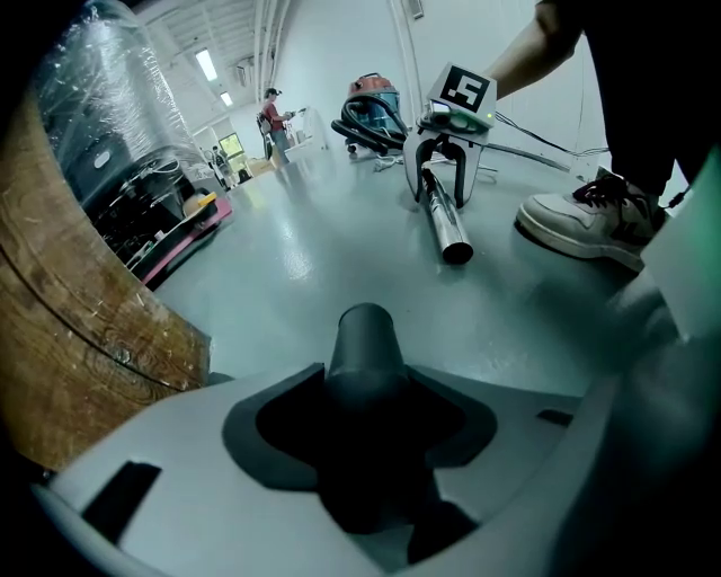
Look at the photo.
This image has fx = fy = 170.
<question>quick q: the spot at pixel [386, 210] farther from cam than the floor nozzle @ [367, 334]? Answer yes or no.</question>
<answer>Yes.</answer>
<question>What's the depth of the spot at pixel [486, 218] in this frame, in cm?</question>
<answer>21.2 centimeters.</answer>
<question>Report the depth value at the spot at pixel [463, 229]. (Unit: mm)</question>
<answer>160 millimeters.</answer>
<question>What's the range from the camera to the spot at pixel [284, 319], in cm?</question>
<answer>15.7 centimeters.</answer>
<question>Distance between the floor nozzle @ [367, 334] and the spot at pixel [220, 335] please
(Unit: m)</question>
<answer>0.176 meters.</answer>
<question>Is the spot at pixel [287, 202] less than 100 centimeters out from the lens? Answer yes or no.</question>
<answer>Yes.</answer>
